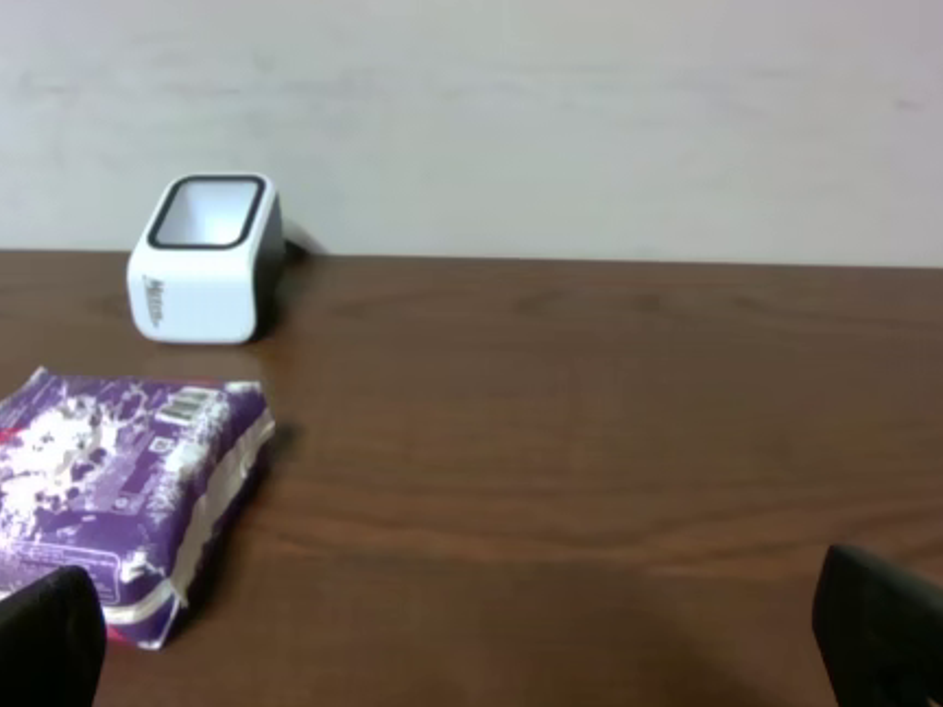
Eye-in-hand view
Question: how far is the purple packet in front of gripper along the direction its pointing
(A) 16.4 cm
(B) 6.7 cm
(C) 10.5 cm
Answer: (A)

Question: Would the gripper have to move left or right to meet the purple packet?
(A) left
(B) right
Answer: (A)

